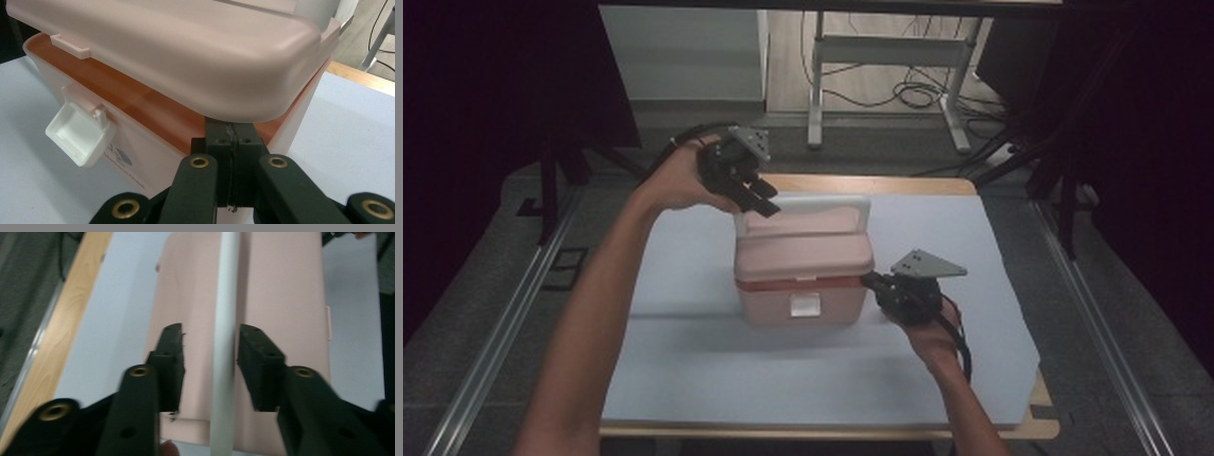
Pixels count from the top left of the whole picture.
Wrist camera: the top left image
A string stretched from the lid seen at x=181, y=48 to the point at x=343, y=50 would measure 194.3 cm.
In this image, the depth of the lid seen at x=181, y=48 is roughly 8.0 cm.
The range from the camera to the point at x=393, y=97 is 32.6 cm.
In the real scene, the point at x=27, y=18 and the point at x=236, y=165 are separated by 17.6 cm, point to point.
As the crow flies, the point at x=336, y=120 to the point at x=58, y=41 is 31.1 cm.
